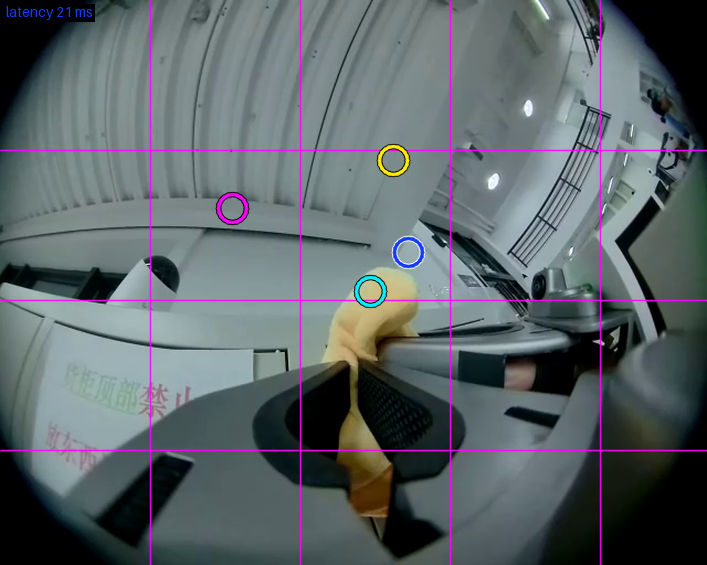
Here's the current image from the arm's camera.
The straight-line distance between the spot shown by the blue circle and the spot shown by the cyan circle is 1.413 m.
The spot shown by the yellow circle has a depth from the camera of 0.944 m.
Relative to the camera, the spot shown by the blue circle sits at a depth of 1.422 m.
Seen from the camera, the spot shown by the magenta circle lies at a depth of 0.843 m.
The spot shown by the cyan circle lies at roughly 0.115 m from the camera.
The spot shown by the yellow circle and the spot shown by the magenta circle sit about 1.058 m from each other.
